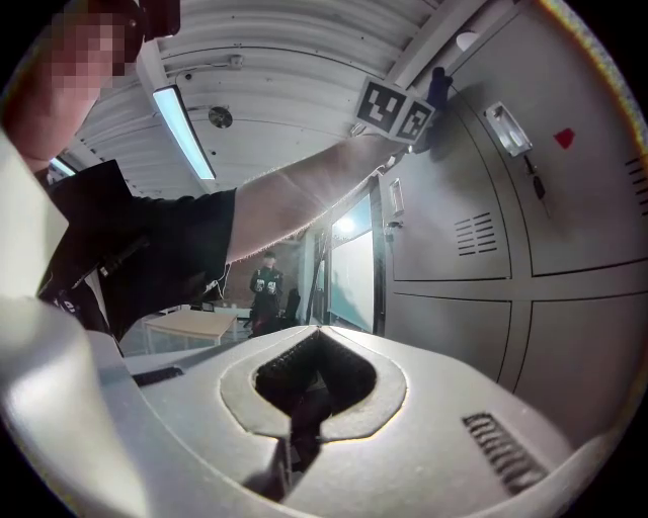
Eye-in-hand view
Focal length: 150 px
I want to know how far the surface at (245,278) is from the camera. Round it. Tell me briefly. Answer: I'd estimate 3.7 m.
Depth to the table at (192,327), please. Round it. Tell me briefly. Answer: Roughly 1.5 m.
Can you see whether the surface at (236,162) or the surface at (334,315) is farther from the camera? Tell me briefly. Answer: The surface at (334,315).
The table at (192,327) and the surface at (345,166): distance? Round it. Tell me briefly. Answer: Best guess: 2.4 m.
